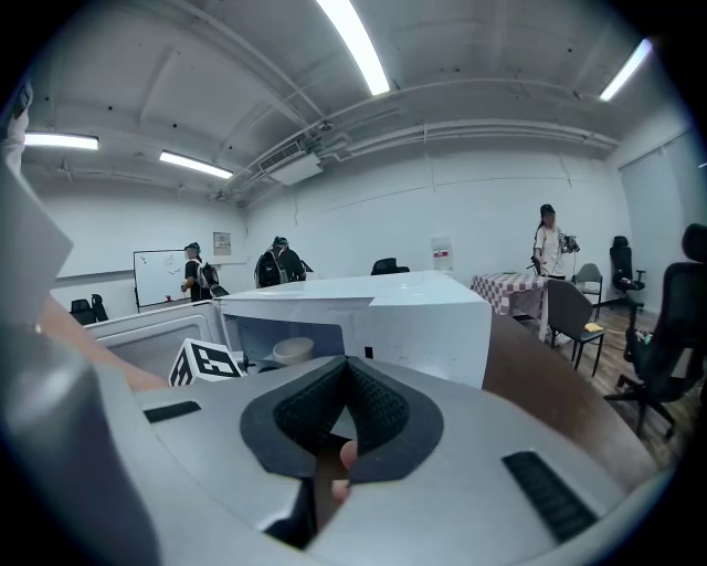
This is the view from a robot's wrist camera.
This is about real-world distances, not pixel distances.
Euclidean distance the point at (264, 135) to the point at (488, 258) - 3.97 m.
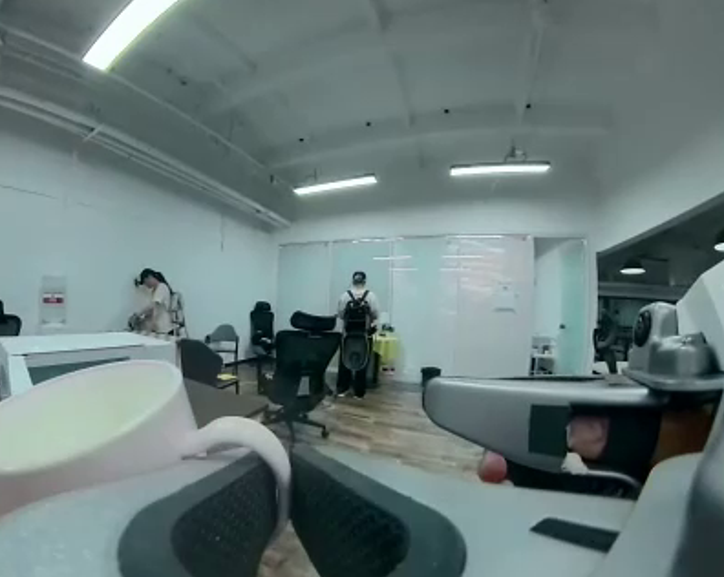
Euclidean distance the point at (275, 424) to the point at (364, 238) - 3.49 m.
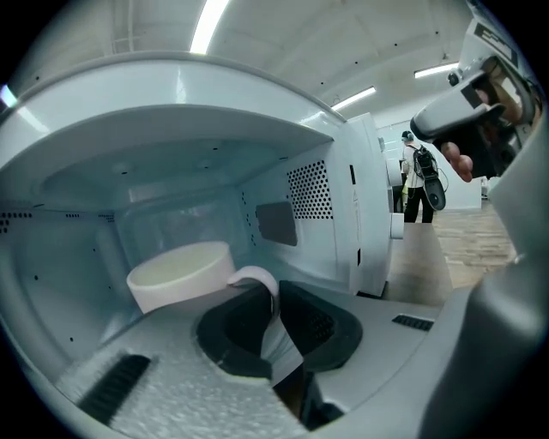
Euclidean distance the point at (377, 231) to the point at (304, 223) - 0.09 m.
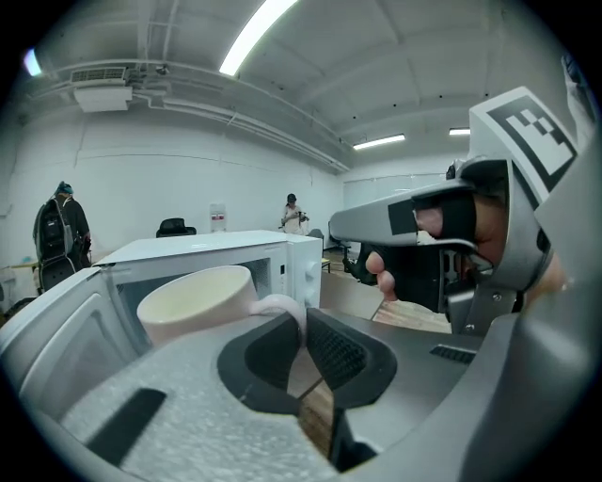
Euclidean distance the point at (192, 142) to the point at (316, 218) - 3.40 m.
